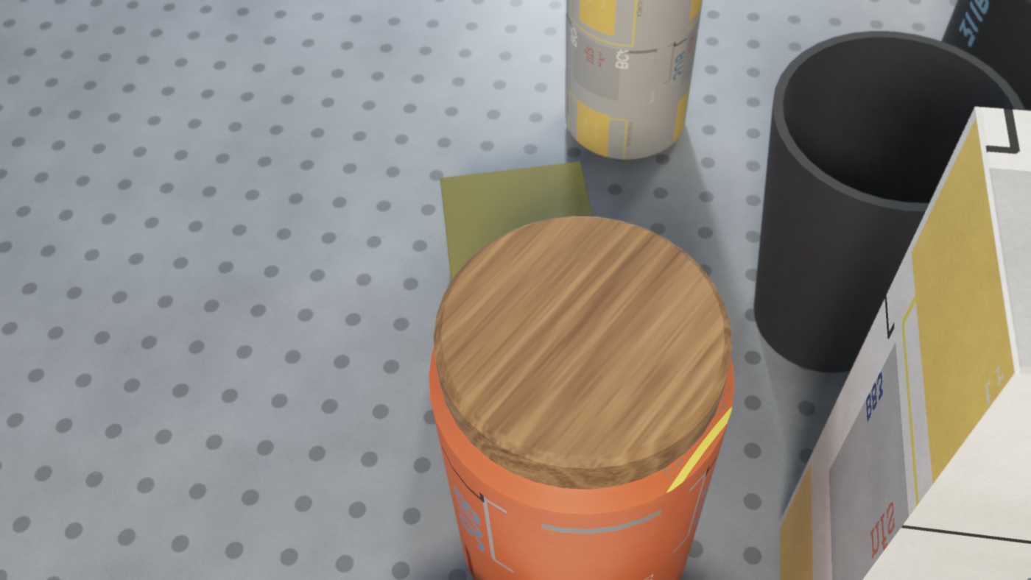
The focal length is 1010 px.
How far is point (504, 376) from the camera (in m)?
0.228
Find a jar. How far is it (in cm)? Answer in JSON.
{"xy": [580, 401], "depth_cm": 22.4}
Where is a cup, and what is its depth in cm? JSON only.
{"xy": [871, 144], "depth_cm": 35.3}
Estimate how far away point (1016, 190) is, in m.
0.169
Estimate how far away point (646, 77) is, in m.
0.394
